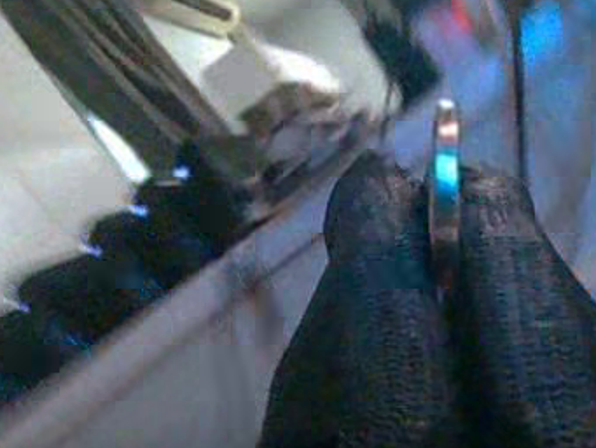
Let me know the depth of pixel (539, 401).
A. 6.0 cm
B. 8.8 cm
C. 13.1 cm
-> A
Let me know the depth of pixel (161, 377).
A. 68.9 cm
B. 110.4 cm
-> A
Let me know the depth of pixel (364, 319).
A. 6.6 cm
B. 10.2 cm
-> A
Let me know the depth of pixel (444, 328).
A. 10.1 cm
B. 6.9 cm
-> B
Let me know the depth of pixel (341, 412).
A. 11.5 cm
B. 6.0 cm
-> B
